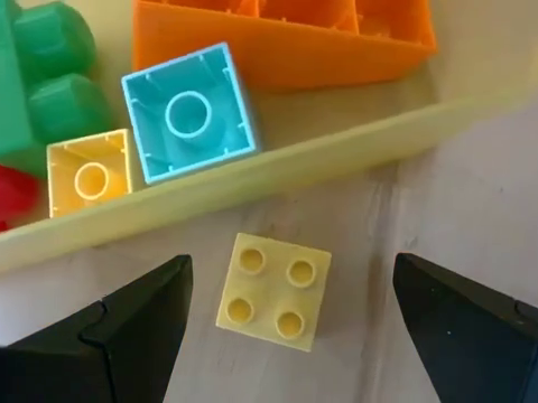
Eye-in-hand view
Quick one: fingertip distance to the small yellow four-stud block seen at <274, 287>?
1.2 centimeters
